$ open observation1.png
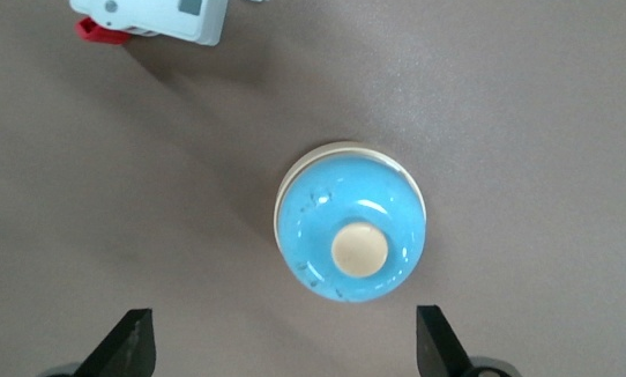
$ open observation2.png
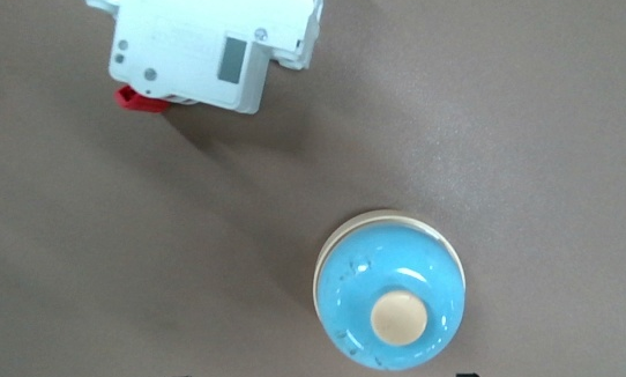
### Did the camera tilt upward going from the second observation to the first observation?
no

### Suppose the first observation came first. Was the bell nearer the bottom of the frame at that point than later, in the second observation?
no

